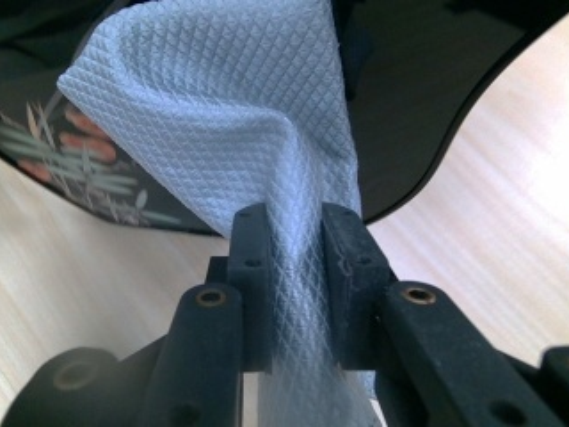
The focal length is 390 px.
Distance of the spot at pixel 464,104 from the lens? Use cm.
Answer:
Roughly 11.5cm
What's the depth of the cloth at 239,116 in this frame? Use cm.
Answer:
Roughly 9.7cm
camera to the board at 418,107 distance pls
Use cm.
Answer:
Roughly 11.7cm
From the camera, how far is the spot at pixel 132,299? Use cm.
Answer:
Roughly 19.9cm
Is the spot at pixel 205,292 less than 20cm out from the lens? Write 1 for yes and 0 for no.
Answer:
1
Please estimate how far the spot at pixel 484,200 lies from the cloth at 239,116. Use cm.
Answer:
Roughly 19.3cm
